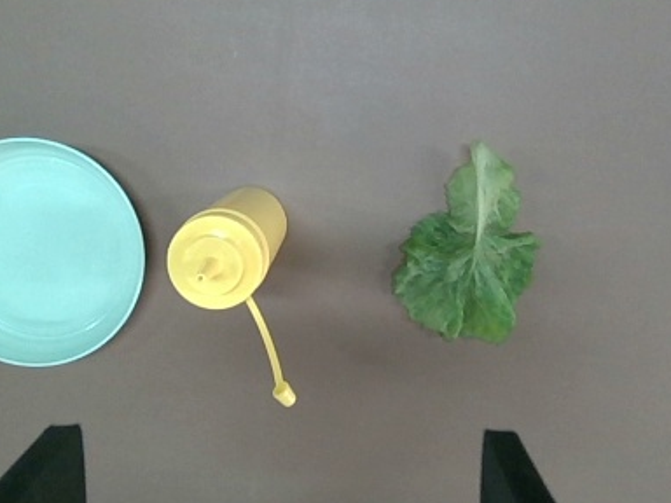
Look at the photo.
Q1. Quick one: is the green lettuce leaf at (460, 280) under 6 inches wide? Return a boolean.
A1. True

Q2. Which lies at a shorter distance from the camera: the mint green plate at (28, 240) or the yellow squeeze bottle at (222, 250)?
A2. The yellow squeeze bottle.

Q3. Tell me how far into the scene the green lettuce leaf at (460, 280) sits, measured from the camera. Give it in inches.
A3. 22.7 inches.

